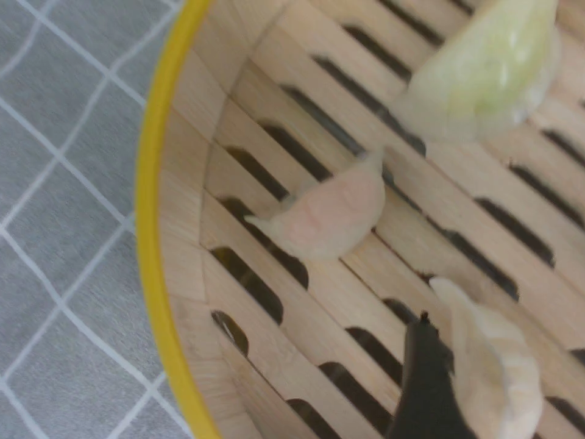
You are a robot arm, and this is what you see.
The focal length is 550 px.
What's the distance to pixel [316, 121] from the camera position?
Options: 38.1 cm | 8.1 cm | 82.5 cm | 17.6 cm
Answer: 17.6 cm
What's the distance to pixel [438, 196] from the camera position?
Options: 16.4 cm | 27.0 cm | 9.9 cm
Answer: 16.4 cm
What's the distance to pixel [322, 315] from the camera position?
Options: 62.7 cm | 32.3 cm | 121.8 cm | 16.6 cm
Answer: 16.6 cm
